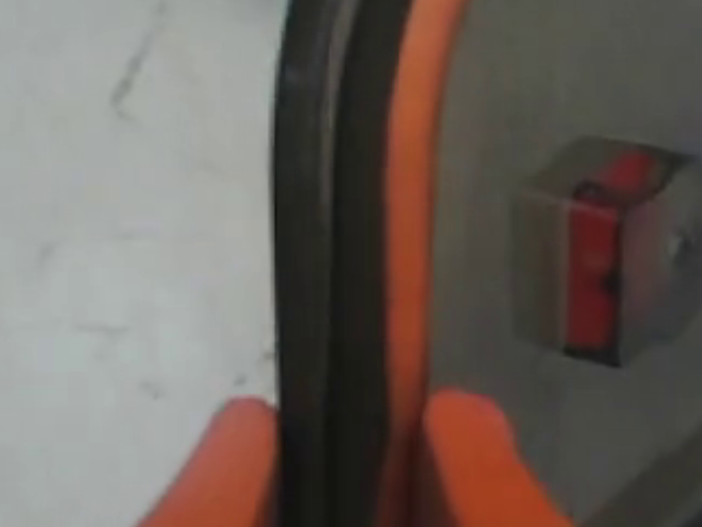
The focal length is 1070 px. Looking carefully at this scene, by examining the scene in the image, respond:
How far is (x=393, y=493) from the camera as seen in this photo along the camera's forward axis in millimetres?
109

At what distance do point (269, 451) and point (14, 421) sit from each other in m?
0.17

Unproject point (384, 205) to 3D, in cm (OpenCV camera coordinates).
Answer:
(0.3, -0.6, 10.2)

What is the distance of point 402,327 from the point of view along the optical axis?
0.344 feet

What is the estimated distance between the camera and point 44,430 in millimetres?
256

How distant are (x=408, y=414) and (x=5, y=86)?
0.16 m

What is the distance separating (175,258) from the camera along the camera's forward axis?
25.3 centimetres

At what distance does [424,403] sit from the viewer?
11.0cm

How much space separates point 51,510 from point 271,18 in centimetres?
12.7

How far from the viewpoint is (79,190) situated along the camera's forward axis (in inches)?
9.69

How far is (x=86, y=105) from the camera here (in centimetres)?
24.3

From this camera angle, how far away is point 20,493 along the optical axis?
0.26m

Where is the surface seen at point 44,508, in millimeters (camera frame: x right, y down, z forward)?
(-72, 57, 260)

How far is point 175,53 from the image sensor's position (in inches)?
9.59

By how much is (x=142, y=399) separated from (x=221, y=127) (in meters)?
0.07

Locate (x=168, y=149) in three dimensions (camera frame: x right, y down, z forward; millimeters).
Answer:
(-42, -27, 248)

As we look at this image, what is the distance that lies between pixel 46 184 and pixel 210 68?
1.79 inches
